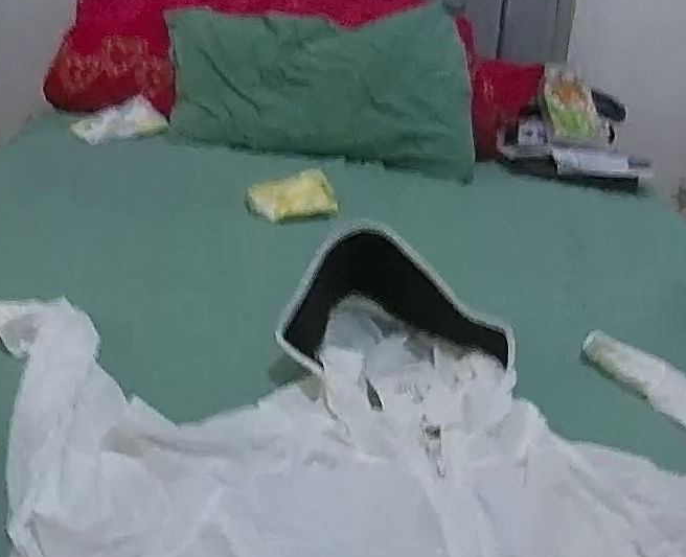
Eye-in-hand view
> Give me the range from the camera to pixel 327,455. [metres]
0.444 metres.
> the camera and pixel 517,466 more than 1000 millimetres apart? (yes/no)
No.
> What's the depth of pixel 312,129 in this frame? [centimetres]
122.1 centimetres.
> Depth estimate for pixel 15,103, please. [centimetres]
178.9 centimetres.
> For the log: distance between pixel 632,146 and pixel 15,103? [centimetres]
203.6 centimetres.
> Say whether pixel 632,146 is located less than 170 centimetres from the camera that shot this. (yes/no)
No.
